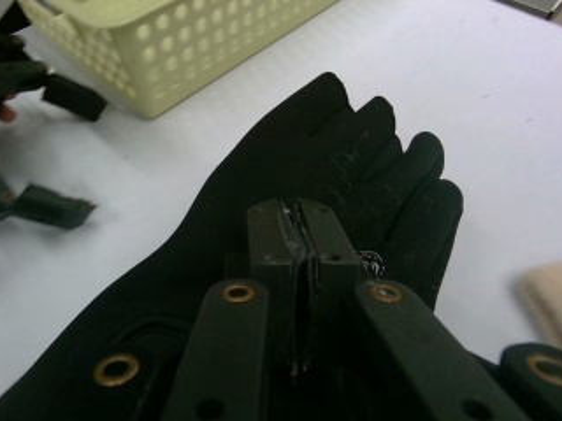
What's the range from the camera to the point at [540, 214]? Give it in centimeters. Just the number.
24.5
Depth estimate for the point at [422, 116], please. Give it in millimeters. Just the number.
291
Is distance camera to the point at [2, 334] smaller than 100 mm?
no
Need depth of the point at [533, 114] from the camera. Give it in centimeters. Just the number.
29.4
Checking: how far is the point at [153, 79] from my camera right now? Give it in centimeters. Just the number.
25.7
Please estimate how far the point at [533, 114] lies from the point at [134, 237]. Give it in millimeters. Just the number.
296
